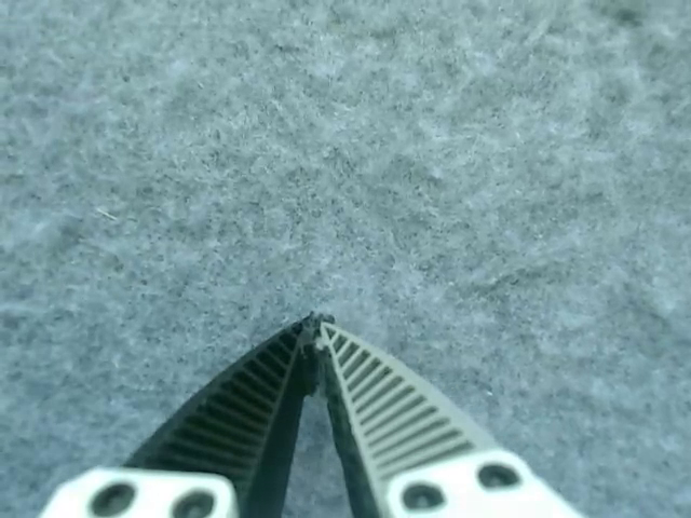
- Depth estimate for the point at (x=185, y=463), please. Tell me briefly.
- Looks like 8.1cm.
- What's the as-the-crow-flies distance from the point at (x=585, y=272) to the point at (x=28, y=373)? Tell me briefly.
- Straight line: 15.6cm.
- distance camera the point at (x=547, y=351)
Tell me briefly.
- Looks like 13.6cm.
